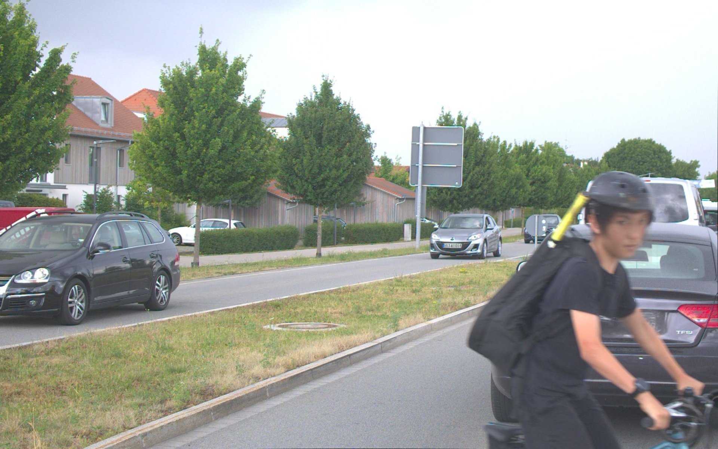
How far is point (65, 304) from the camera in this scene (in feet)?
53.6

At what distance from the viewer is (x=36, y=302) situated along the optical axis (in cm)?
1615

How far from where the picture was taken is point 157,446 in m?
8.11

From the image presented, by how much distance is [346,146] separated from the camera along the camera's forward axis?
4978 cm

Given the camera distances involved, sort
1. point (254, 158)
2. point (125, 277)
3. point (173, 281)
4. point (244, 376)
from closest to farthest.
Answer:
point (244, 376) < point (125, 277) < point (173, 281) < point (254, 158)

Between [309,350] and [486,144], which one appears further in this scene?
[486,144]

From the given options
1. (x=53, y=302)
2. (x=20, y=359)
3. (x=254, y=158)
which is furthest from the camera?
(x=254, y=158)

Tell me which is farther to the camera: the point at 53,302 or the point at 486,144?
the point at 486,144

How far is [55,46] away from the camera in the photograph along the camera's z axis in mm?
27744

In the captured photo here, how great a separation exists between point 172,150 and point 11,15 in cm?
1117

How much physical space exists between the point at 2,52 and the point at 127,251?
1067cm

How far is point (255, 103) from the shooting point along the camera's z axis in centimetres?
3846

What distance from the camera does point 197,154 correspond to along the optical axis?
37.9 metres

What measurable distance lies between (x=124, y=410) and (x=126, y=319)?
856 cm

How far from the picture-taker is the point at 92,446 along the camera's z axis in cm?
788

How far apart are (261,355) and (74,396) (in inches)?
114

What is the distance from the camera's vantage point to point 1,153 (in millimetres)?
26678

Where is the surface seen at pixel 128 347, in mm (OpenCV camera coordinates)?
(-2146, 1191, 12028)

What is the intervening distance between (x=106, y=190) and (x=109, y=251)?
61.1m

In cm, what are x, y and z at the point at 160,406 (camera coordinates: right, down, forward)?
(-141, 133, 920)

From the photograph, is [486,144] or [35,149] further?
[486,144]

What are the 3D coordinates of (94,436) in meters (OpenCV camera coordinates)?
(-1.67, 1.37, 8.15)

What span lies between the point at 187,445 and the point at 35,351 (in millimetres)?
4514
